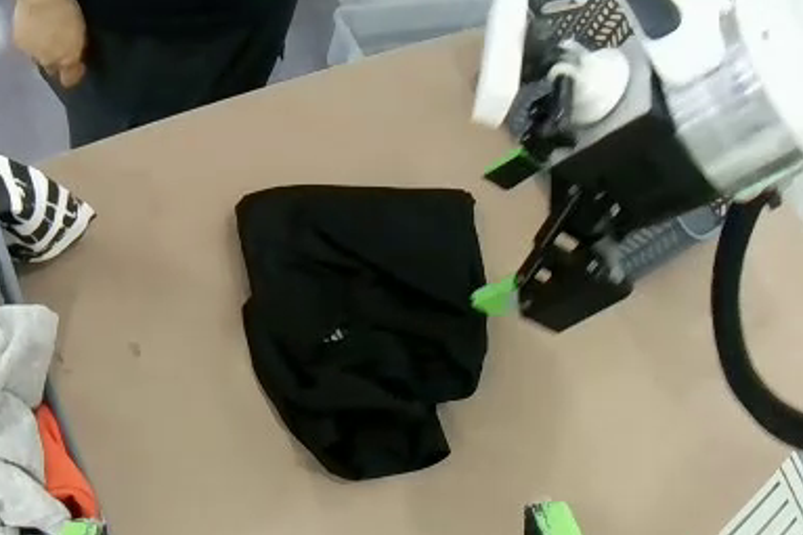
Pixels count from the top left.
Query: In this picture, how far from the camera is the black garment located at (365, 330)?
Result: 22.7 inches.
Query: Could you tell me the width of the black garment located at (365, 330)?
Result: 7.8 inches.
